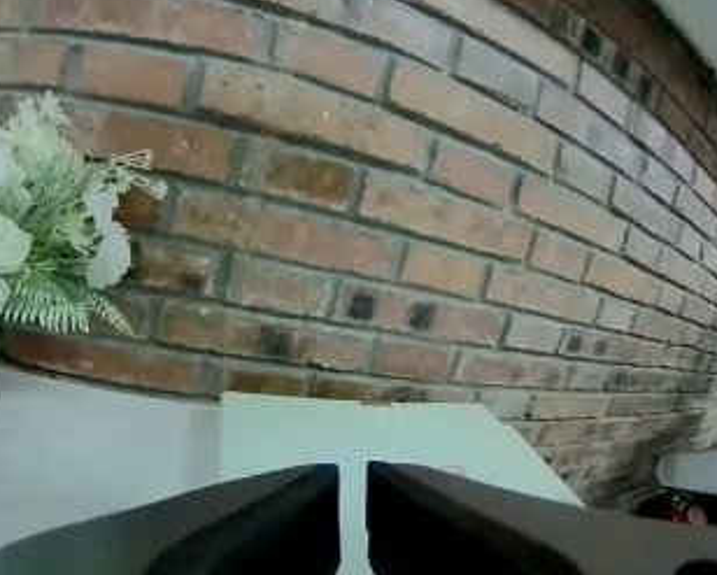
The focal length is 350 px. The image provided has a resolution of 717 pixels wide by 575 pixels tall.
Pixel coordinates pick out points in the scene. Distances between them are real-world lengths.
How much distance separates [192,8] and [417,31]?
0.747 ft

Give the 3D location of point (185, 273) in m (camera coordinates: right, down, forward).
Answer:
(-0.176, -0.015, 0.335)

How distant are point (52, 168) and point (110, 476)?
0.26m

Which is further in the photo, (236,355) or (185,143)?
(236,355)

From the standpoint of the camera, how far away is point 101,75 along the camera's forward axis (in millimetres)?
258

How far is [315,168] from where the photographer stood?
1.118 feet

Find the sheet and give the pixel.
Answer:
(366, 420)

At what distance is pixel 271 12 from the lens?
284mm

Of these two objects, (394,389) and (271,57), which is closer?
(271,57)

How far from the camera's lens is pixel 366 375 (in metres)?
0.43

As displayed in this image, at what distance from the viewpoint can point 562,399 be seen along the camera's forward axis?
557 millimetres

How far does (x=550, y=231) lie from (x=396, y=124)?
257mm

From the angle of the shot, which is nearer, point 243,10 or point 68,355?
point 243,10

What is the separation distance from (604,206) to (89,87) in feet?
2.15

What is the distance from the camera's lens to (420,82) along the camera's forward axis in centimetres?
34.2

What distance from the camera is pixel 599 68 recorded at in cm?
39.2

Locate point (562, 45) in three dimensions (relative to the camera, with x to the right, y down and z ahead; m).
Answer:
(0.264, -0.315, 0.369)

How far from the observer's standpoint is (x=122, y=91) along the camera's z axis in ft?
0.88
